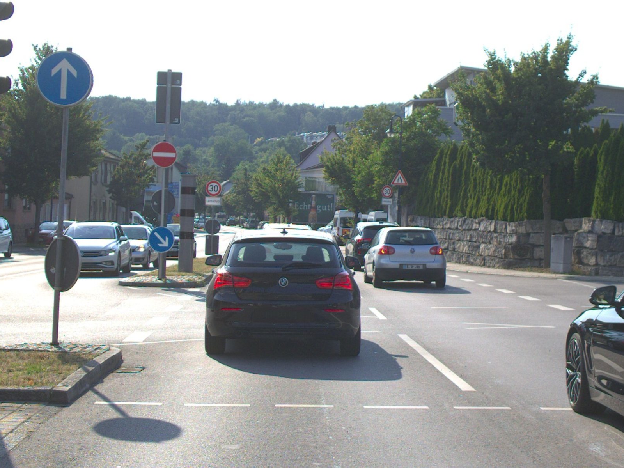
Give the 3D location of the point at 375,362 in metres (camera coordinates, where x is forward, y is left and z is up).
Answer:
(14.45, -0.68, -1.38)

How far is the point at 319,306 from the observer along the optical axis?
14241 millimetres

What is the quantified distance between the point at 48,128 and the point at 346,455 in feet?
216

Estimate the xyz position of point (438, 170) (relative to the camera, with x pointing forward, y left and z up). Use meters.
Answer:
(64.48, -6.11, 3.05)

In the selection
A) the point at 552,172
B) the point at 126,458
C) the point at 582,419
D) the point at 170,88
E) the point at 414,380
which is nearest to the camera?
the point at 126,458

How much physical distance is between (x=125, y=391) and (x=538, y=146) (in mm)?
33246

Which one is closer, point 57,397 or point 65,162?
point 57,397

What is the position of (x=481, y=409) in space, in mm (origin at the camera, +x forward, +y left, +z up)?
(10916, -1383, -1422)

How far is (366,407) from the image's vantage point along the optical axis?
10.9 meters

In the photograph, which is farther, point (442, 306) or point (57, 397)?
point (442, 306)

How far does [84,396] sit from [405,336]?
760 cm

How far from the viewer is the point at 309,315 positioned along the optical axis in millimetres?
14270

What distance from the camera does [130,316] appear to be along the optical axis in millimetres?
20778

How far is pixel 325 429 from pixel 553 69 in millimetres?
36070

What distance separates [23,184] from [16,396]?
64.0 metres

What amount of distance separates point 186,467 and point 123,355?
563 cm

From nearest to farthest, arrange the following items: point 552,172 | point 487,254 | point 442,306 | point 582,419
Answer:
point 582,419
point 442,306
point 552,172
point 487,254

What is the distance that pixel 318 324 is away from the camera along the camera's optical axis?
45.6 ft

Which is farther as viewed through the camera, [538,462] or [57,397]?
[57,397]

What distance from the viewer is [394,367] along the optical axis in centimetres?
1417

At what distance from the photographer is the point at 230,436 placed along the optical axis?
9.30 m

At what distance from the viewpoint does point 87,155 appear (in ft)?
242

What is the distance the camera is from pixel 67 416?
33.6ft
